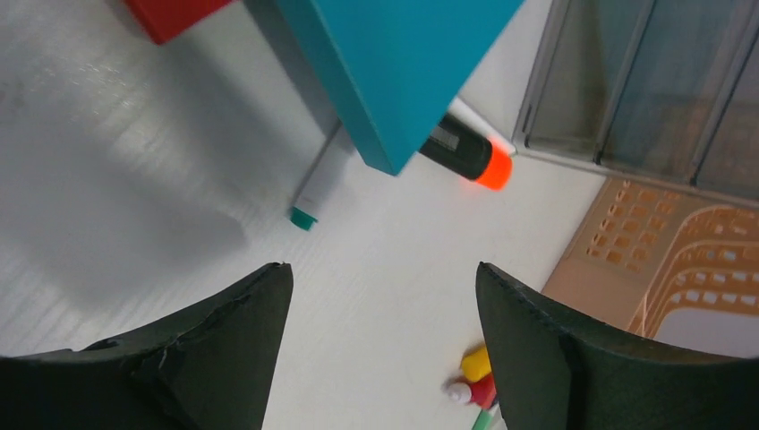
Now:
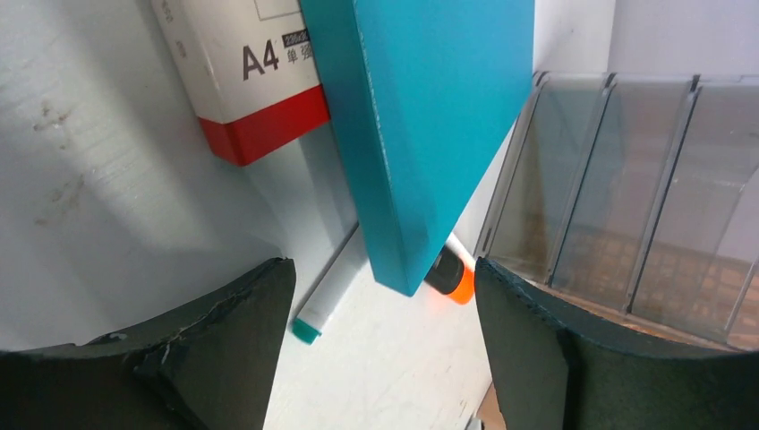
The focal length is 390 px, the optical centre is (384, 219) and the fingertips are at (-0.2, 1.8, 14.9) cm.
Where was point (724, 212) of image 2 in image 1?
out of view
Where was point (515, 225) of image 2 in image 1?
[567, 100]
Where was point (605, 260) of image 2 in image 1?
[667, 128]
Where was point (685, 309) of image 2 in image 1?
[755, 176]
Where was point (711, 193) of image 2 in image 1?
out of view
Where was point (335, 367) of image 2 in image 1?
[345, 253]
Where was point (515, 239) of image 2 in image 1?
[569, 117]
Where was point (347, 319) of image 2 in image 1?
[347, 203]
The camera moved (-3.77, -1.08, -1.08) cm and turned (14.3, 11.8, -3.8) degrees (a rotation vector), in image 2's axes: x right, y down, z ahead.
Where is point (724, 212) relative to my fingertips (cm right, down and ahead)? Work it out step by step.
Same point in image 1: out of view, so can't triangulate
Depth ≈ 23.3 cm
Right of the camera ≈ 20.7 cm
Down from the camera ≈ -0.4 cm
From the fingertips = (right, down, depth) - fingertips = (20.7, -0.4, 23.3) - (-0.2, 1.8, 14.9) = (20.9, -2.2, 8.4) cm
Is that point where the fingertips would close? no
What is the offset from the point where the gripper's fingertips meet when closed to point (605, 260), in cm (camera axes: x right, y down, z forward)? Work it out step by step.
Same point in image 1: (667, 128)
Lens distortion: small
Corrected for the turn = (667, 128) rotated by (-14.3, -11.8, 3.8) degrees = (557, 246)
Disparity in x = 557 - 605 = -48 px
Pixels from centre = 557 - 384 = 173 px
Depth = (focal length · move right - pixels from centre · move ahead) / disparity = (390 · (-3.77) - 173 · (-1.08)) / (-48) = (-1470.3 - (-186.84)) / (-48) = -1283.46 / (-48) = 26.7 cm
Right of the camera ≈ 15.3 cm
Down from the camera ≈ 2.8 cm
From the fingertips = (right, down, depth) - fingertips = (15.3, 2.8, 26.7) - (-0.2, 1.8, 14.9) = (15.5, 1.0, 11.8) cm
Is that point where the fingertips would close? no
